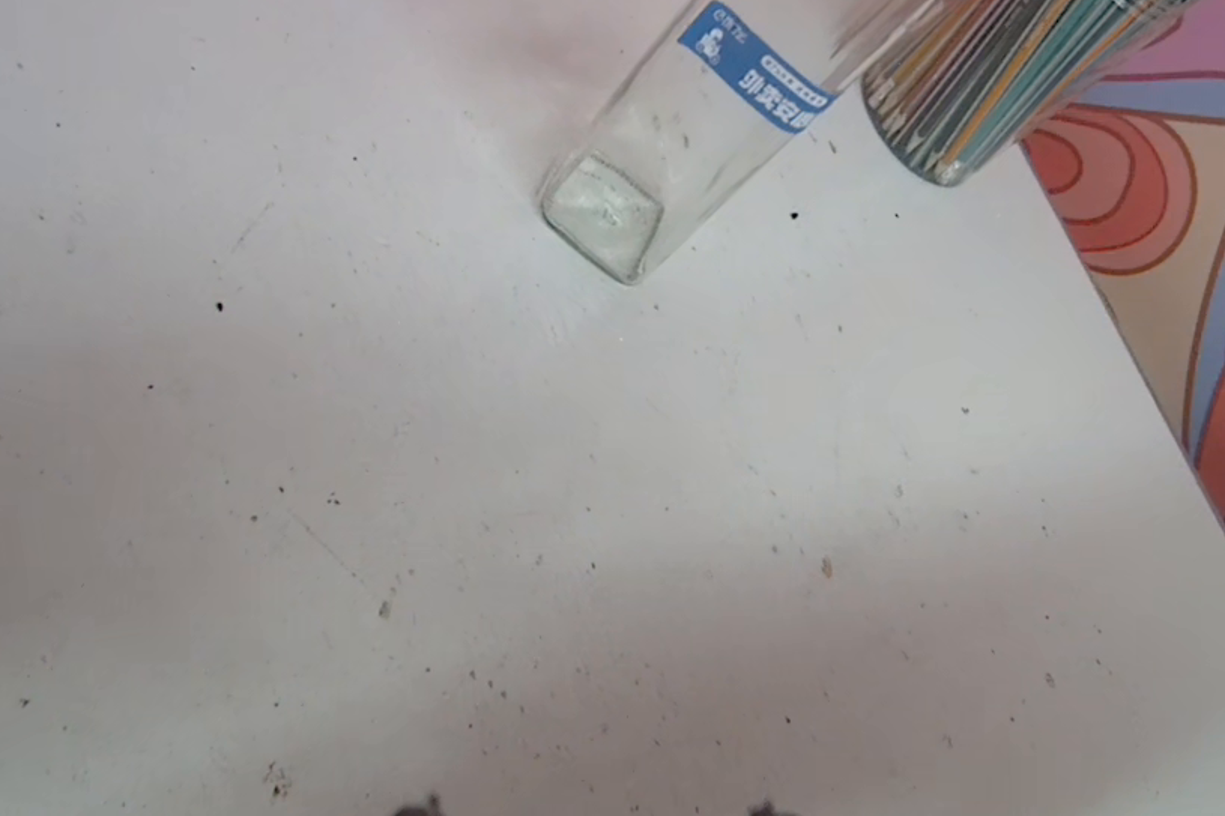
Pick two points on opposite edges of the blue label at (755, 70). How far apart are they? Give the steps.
Actual size ≈ 4.9 cm
Edges: (695, 18), (812, 119)
Size in the image = √((812 − 695)² + (119 − 18)²) = 155 px
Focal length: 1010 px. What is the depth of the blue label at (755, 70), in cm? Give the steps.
Depth = focal length × actual size ÷ size in the image = 1010 × 4.9 ÷ 155 = 31.9 cm
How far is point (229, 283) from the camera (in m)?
0.325
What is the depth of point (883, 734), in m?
0.377
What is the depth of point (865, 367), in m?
0.470
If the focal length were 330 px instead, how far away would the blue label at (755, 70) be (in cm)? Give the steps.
Depth = focal length × actual size ÷ size in the image = 330 × 4.9 ÷ 155 = 10.4 cm
